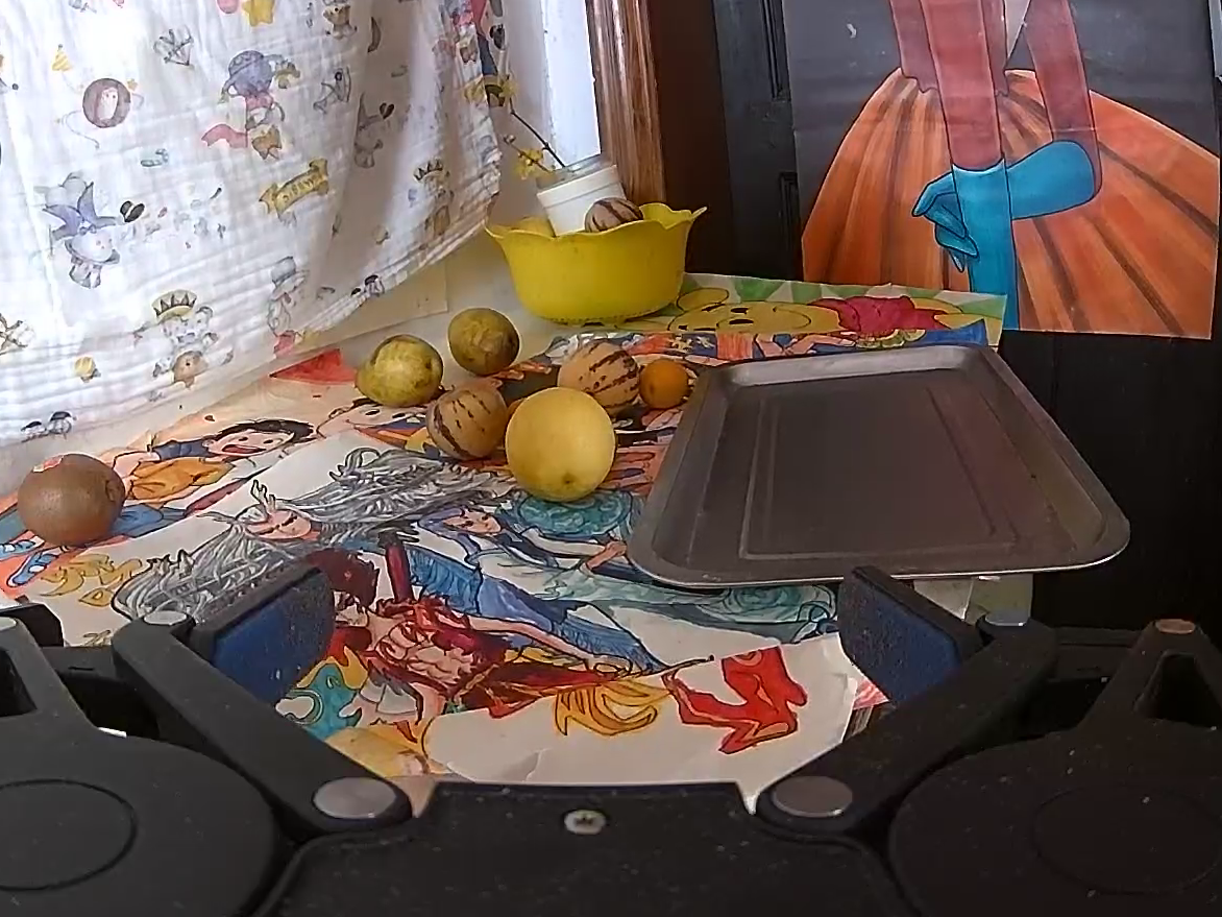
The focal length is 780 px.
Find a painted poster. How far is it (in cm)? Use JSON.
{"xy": [994, 33], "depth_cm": 81.6}
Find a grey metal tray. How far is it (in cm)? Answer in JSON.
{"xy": [881, 463], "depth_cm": 37.6}
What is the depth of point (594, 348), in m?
0.49
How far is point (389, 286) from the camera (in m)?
0.67
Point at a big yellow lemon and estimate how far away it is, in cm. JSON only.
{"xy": [559, 443], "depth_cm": 36.9}
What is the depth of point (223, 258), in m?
0.51
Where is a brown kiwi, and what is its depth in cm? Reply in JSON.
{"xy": [71, 497], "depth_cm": 34.2}
